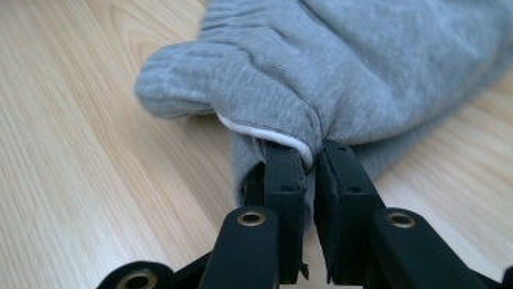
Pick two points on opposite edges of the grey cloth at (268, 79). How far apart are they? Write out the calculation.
True size ~ 16.4 cm
Edge pixels: (138, 79), (493, 79)
Size in pixels = 493 - 138 = 355 px
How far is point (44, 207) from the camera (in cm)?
13.9
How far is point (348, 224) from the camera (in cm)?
7.6
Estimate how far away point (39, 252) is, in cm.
12.9
